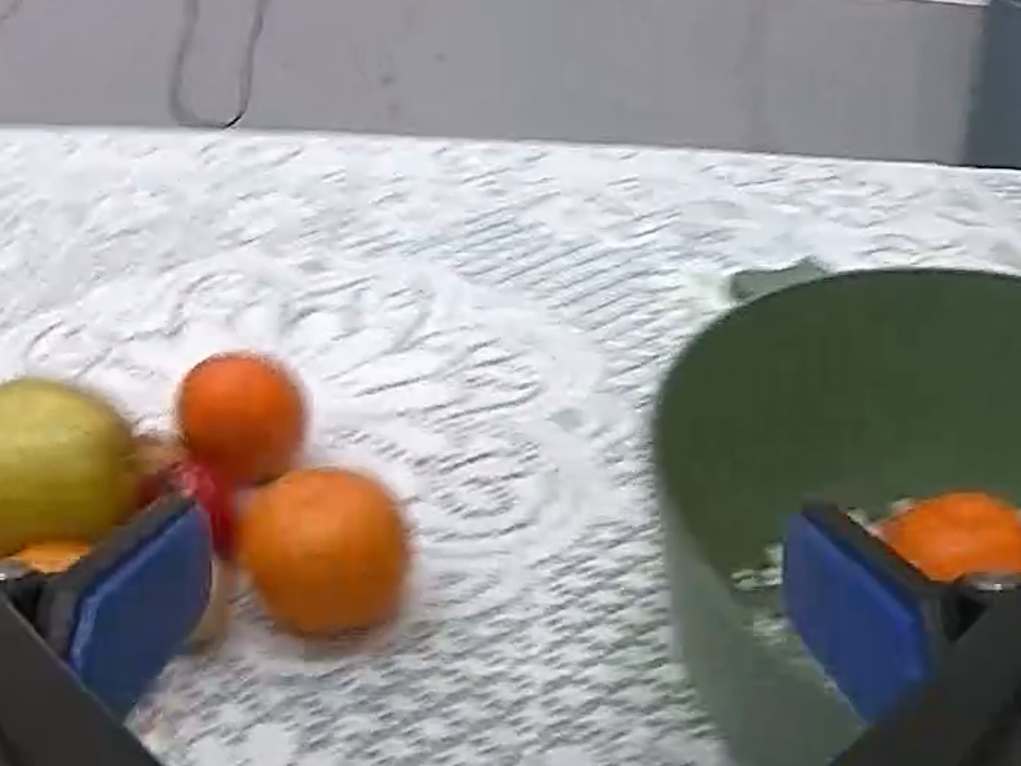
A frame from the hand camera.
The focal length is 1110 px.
Query: A vertical line sweeps across the photo from left to right. Which does it reach last, the yellow fruit @ (28,463) or the orange @ (324,537)?
Result: the orange
Query: If a plate must go to the right of both the yellow fruit @ (28,463) and the orange @ (324,537) in the image, which one must it go beside, the yellow fruit @ (28,463) or the orange @ (324,537)?
Result: the orange
